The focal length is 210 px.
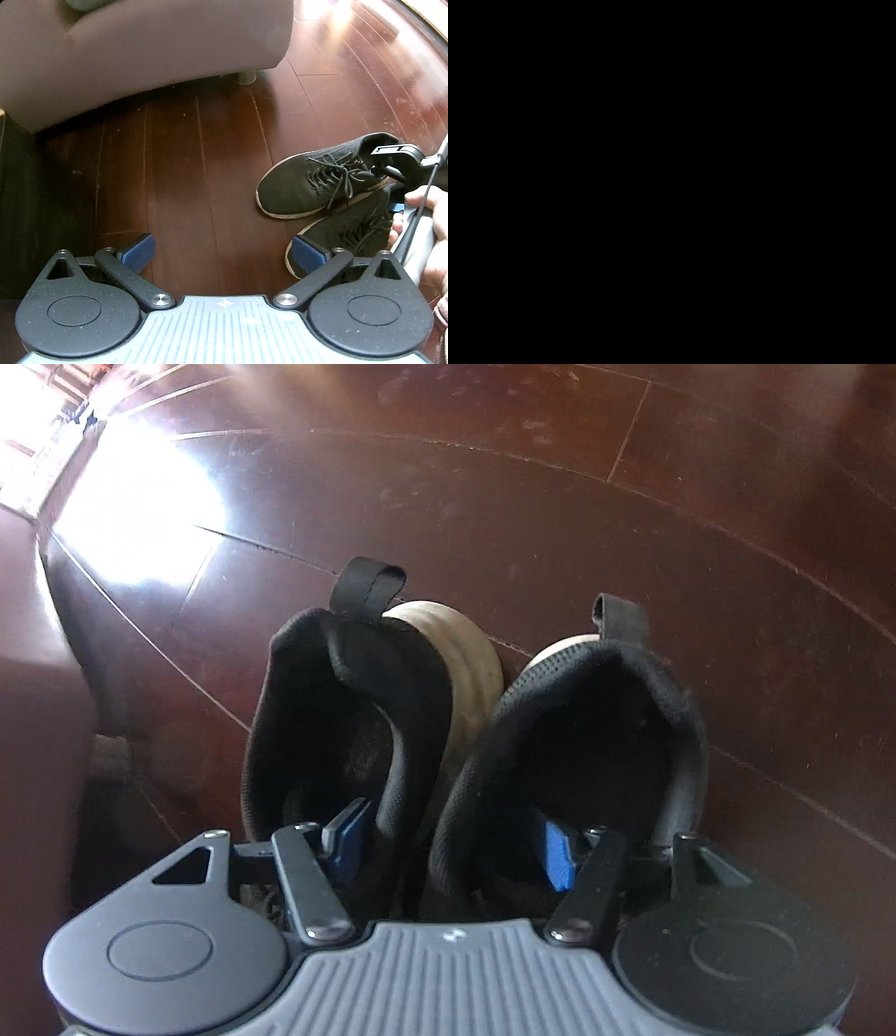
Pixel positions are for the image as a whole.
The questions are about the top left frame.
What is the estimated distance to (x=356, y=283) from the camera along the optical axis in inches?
2.35

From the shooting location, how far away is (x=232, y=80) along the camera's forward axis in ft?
1.366

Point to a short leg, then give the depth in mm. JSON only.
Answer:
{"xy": [247, 77], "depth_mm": 393}

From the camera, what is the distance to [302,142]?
0.356m

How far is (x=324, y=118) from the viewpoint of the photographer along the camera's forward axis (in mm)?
366

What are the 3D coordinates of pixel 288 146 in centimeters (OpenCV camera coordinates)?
(11.3, -6.3, 35.7)

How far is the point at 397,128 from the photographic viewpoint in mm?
341

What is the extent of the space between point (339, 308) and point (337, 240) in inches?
9.23

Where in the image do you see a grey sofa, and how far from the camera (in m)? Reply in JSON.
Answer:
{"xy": [139, 47], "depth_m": 0.260}

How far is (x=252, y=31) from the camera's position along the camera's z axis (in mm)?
263

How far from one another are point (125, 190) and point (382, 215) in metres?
0.425

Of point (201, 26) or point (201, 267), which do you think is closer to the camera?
point (201, 26)

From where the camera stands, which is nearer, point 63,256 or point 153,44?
point 63,256

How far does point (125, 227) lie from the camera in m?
0.348

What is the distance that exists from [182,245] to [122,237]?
4.61 inches

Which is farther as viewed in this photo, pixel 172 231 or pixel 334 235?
pixel 172 231

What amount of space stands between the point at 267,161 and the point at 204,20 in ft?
0.813

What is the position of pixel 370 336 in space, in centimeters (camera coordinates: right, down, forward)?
(3.9, 4.1, 3.4)

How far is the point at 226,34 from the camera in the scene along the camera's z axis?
26.6cm
